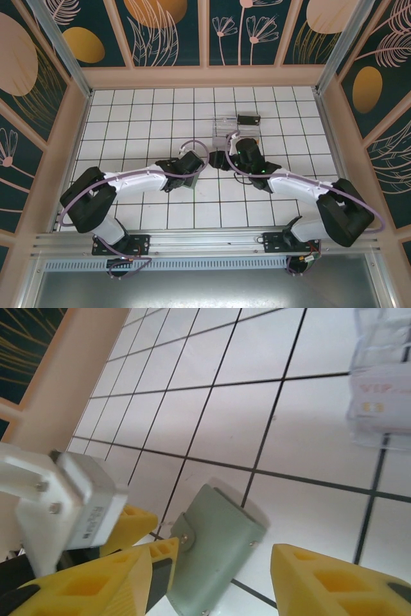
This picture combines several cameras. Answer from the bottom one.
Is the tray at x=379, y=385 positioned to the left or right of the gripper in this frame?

Right, judging by the image.

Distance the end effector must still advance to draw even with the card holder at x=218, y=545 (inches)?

3.9 in in the pointing direction.

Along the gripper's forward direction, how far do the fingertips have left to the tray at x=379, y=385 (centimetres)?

Estimated 8.8 cm.

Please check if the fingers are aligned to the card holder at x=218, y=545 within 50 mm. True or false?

False

